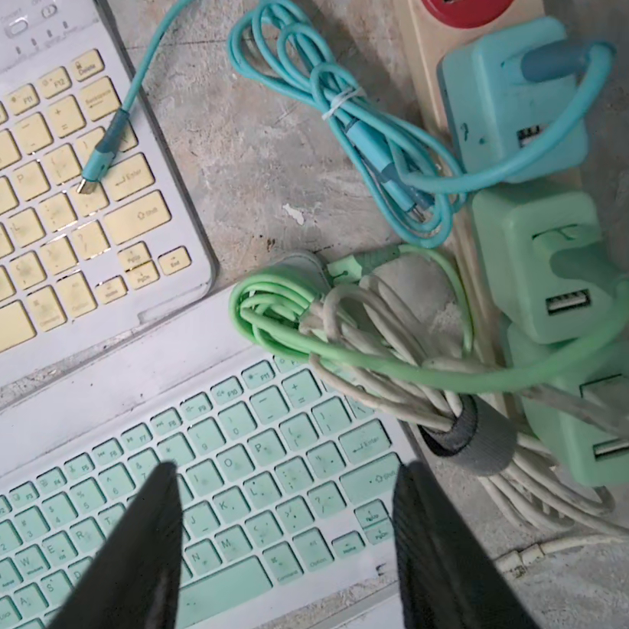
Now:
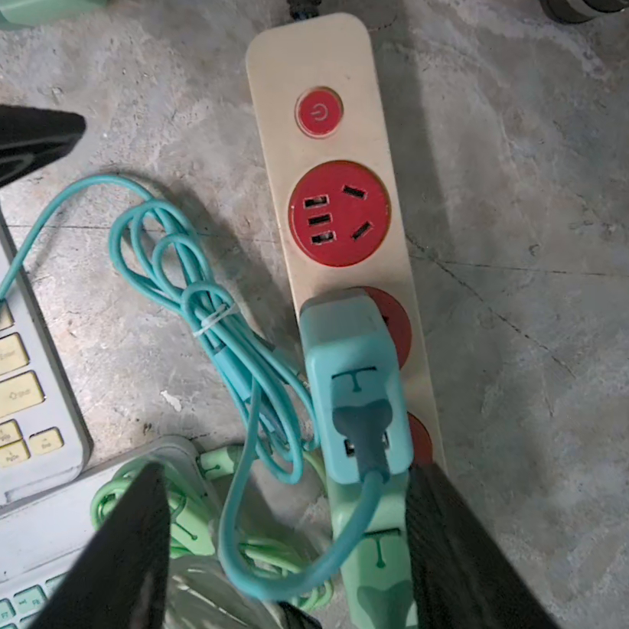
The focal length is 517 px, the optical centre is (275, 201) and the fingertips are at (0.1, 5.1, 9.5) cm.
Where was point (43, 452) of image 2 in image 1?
[173, 271]
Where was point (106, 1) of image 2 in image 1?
out of view
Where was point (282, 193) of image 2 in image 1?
out of view
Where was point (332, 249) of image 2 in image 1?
[464, 7]
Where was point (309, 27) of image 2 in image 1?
out of view
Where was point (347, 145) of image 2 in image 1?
out of view
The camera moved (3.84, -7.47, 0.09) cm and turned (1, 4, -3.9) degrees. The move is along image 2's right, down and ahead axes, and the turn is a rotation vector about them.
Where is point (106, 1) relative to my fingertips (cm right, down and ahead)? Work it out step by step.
Same point in image 1: out of view, so can't triangulate
Estimated depth ≈ 20.7 cm
Right of the camera ≈ -6.8 cm
Down from the camera ≈ -7.5 cm
Offset = (right, down, depth) - fingertips = (-6.8, -7.5, 20.7) - (0.1, 5.1, 9.5) = (-6.9, -12.6, 11.2) cm
Would the fingertips close on that exact spot? no
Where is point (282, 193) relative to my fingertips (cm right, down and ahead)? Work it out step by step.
Same point in image 1: out of view, so can't triangulate
Estimated depth ≈ 19.1 cm
Right of the camera = (x - centre x) * depth / focal length = (282 - 275) * 19.1 / 517 = 0.3 cm
Down from the camera = (y - centre y) * depth / focal length = (193 - 201) * 19.1 / 517 = -0.3 cm
Offset = (right, down, depth) - fingertips = (0.3, -0.3, 19.1) - (0.1, 5.1, 9.5) = (0.2, -5.4, 9.6) cm
Would the fingertips close on that exact spot? no
